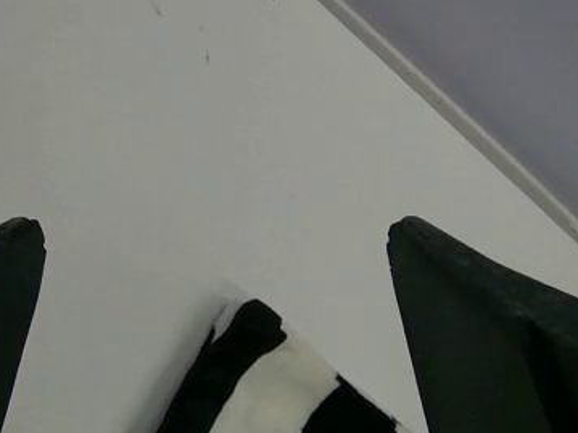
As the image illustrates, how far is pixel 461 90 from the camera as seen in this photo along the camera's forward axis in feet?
2.053

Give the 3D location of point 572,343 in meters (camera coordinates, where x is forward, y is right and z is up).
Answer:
(0.078, 0.033, -0.015)

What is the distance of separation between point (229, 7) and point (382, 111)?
0.537ft

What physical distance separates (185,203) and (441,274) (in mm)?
320

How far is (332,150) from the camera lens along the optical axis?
51.2 cm

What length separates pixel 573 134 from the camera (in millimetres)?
614

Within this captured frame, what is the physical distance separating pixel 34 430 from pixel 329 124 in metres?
0.314

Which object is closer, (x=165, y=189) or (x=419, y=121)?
(x=165, y=189)

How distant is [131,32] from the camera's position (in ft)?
1.436

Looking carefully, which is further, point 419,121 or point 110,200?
point 419,121

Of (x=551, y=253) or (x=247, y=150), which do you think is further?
(x=551, y=253)

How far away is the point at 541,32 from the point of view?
0.545 metres

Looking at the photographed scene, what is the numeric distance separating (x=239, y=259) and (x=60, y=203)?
0.411ft

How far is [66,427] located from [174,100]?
0.224 m

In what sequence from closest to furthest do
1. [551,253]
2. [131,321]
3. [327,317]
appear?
[131,321]
[327,317]
[551,253]

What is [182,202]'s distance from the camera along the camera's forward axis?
421mm

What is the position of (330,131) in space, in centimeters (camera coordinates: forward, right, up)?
(51.8, 3.4, 7.1)

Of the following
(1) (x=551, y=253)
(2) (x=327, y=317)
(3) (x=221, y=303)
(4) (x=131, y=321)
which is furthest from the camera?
(1) (x=551, y=253)

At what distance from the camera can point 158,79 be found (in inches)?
17.27

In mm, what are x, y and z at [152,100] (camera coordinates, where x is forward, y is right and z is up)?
(431, -96, 81)

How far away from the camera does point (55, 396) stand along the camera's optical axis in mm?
342

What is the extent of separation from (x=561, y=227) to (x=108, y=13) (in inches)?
19.13

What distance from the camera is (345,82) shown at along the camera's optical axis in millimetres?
545
